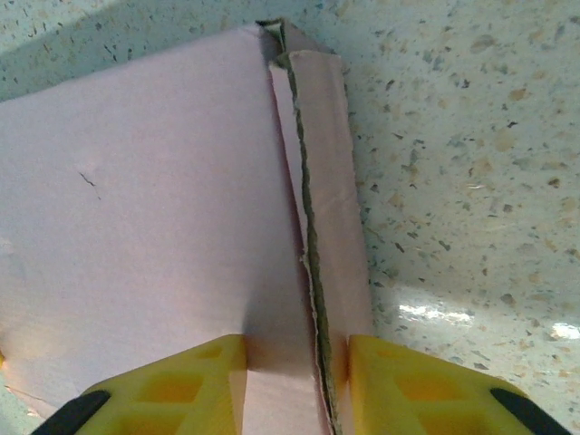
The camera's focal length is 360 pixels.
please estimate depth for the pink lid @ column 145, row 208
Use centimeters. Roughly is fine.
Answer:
10 centimeters
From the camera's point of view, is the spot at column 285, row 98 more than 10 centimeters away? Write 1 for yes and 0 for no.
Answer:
0
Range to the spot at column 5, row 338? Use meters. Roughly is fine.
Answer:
0.18 meters
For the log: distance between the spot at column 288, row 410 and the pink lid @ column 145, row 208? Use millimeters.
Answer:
67 millimeters
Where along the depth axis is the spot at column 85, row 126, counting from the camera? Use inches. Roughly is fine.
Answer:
4 inches
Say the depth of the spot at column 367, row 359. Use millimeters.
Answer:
75 millimeters
